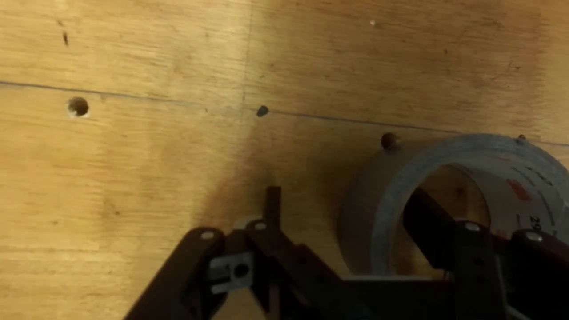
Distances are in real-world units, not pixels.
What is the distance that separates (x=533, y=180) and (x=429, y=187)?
4.6 cm

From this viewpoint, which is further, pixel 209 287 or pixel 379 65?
pixel 379 65

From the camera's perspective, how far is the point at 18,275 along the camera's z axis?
15.6cm

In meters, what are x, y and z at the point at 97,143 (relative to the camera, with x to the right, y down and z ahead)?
(-0.093, -0.009, 0.161)

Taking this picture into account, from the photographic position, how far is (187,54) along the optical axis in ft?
0.54

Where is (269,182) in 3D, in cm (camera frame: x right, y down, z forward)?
(-0.8, 1.1, 17.0)

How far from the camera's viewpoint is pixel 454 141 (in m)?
0.14

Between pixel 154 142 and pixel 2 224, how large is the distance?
80 millimetres

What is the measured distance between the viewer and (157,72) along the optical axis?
0.16 m

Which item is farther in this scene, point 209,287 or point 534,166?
point 534,166

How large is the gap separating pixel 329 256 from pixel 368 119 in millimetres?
76

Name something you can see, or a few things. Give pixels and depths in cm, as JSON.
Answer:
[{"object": "gray tape roll", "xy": [378, 211], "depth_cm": 13.2}]

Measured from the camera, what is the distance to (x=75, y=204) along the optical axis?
0.523 ft

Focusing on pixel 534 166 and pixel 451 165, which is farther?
pixel 451 165

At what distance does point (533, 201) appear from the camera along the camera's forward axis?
15.6cm

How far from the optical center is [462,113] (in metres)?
0.18

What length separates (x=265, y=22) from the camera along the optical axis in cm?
17.0

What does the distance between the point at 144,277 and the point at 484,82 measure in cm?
20.9
